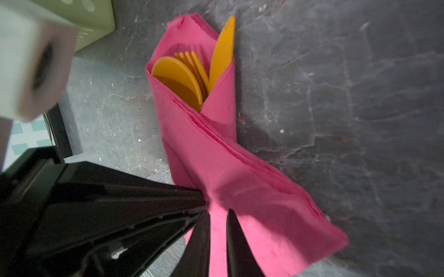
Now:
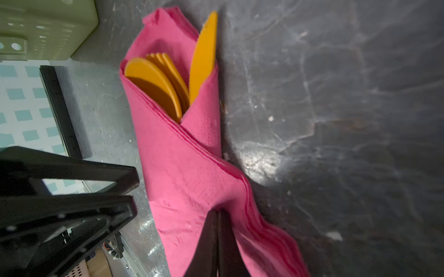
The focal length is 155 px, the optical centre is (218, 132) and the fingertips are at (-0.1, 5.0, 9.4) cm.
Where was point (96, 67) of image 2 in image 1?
[106, 68]
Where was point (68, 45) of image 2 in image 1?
[77, 44]
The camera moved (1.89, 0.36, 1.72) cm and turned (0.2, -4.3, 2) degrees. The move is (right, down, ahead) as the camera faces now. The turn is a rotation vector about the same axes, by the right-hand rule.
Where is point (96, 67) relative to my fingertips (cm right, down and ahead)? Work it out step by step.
Match in image 1: (106, 68)
Lens distortion: small
Without the rotation = (106, 68) rotated by (-0.2, 4.3, -2) degrees = (121, 75)
Shift in x = 121 - 96 = 25 px
Pixels from centre = 121 - 218 = -97 px
Depth = (focal length * move right - pixels from centre * move ahead) / shift = (155 * 1.89 - (-97) * 1.72) / 25 = (292.95 - (-166.84)) / 25 = 459.79 / 25 = 18.4 cm
Right of the camera ≈ -14.4 cm
Down from the camera ≈ -7.3 cm
From the fingertips = (right, down, depth) - fingertips = (-14.4, -7.3, 18.4) - (-0.1, 5.0, 9.4) = (-14.3, -12.3, 9.0) cm
Between the fingers? no
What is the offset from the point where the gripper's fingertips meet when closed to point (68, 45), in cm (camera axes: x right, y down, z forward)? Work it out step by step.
Match in image 1: (77, 44)
Lens distortion: small
Without the rotation = (77, 44) rotated by (-0.2, 4.3, -2) degrees = (94, 55)
Shift in x = 94 - 68 = 26 px
Pixels from centre = 94 - 218 = -124 px
Depth = (focal length * move right - pixels from centre * move ahead) / shift = (155 * 1.89 - (-124) * 1.72) / 26 = (292.95 - (-213.28)) / 26 = 506.23 / 26 = 19.5 cm
Right of the camera ≈ -18.8 cm
Down from the camera ≈ -10.3 cm
From the fingertips = (right, down, depth) - fingertips = (-18.8, -10.3, 19.5) - (-0.1, 5.0, 9.4) = (-18.7, -15.3, 10.1) cm
Between the fingers? no
